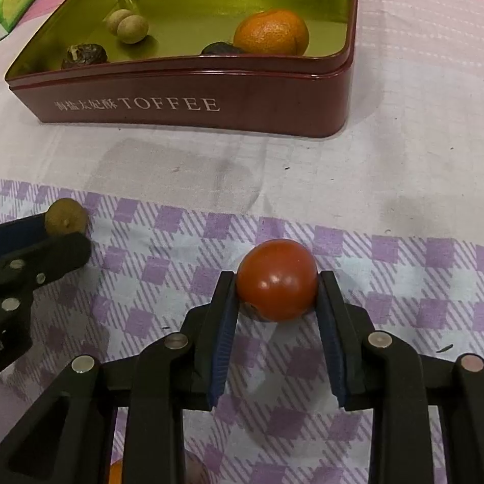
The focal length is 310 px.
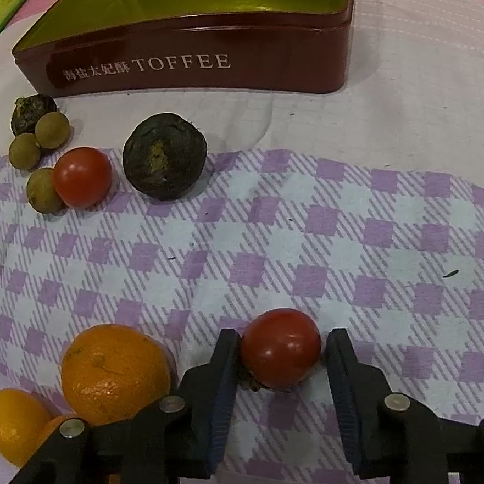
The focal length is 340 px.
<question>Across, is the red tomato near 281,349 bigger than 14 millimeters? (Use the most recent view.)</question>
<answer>yep</answer>
